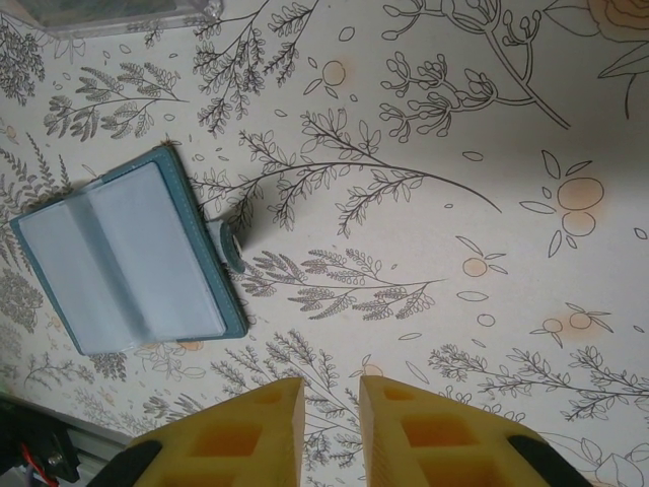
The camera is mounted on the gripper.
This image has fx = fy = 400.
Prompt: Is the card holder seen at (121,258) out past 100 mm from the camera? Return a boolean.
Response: True

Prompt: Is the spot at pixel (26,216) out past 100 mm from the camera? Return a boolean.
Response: True

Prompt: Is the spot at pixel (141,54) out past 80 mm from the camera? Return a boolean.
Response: True

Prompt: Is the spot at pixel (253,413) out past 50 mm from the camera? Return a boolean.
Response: True

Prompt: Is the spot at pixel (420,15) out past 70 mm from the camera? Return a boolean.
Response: True

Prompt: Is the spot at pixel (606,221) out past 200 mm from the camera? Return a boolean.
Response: False

